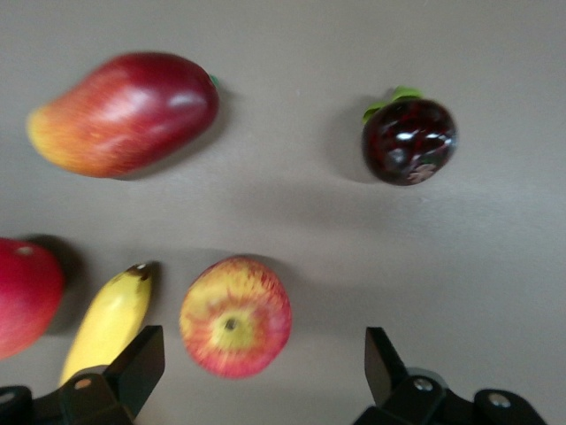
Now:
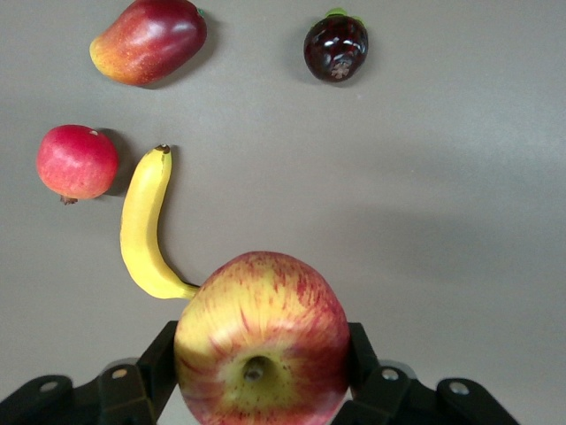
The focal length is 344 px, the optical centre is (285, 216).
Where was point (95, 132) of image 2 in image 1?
[26, 248]
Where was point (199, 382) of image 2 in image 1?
moved
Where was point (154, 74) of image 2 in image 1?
[134, 165]
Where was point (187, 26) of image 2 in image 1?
[193, 98]
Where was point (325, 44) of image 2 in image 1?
[399, 137]
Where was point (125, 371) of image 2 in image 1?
on the gripper
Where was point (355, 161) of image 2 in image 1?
[417, 285]
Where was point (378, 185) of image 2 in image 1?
[447, 316]
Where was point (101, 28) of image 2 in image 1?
[50, 92]
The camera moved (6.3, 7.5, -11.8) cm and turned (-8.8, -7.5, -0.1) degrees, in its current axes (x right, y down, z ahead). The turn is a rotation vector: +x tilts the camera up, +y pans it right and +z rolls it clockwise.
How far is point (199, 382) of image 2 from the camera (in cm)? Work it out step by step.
Match in image 1: it moved, so can't triangulate
Estimated depth ≈ 12.1 cm
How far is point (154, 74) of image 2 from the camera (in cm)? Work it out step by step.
Match in image 1: (134, 165)
Lens distortion: small
Without the rotation = (134, 165) rotated by (8.8, 7.5, 0.1) degrees = (181, 113)
Disparity in y = 113 - 74 = 39 px
Pixels from centre = 113 - 216 = -103 px
Depth = (focal length × move down - pixels from centre × move ahead) / disparity = (344 × 7.5 - (-103) × (-11.8)) / 39 = (2580 - 1215.4) / 39 = 1364.6 / 39 = 35.0 cm
